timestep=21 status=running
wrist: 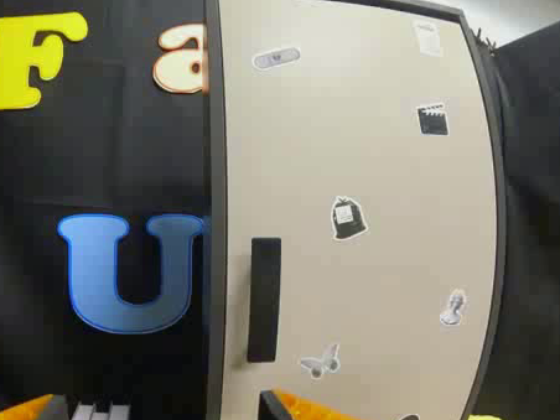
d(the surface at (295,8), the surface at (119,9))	25.7 inches
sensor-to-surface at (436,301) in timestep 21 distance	17.5 inches
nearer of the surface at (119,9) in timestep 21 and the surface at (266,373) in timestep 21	The surface at (266,373) in timestep 21
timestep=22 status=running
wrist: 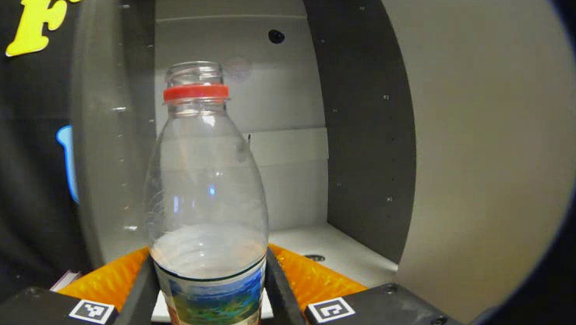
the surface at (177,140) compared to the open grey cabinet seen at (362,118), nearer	The surface at (177,140)
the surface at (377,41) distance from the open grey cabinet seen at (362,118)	5.4 inches
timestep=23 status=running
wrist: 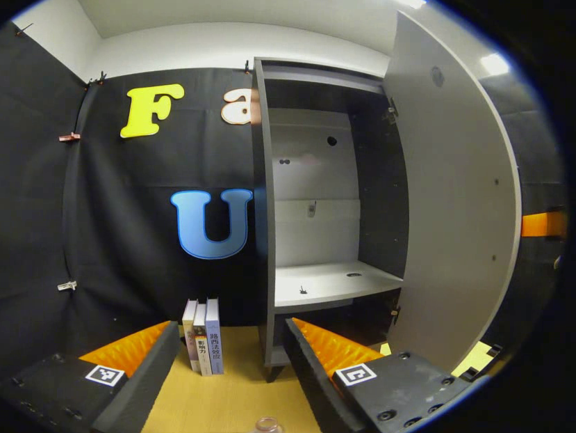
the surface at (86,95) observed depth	22.7 inches
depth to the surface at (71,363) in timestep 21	29.1 inches
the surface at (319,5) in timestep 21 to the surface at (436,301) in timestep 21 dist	17.1 inches
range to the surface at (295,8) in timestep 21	17.4 inches
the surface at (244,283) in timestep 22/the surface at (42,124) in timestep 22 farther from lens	The surface at (42,124) in timestep 22
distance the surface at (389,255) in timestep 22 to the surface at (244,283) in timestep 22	11.8 inches
